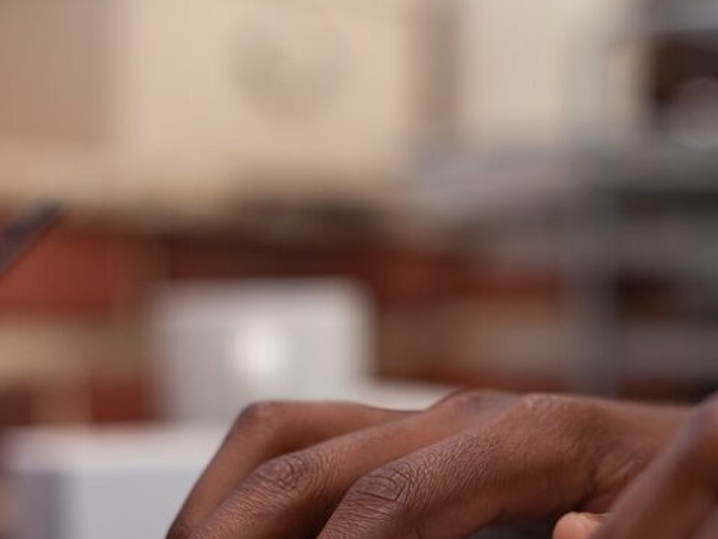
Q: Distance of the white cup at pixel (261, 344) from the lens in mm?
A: 907
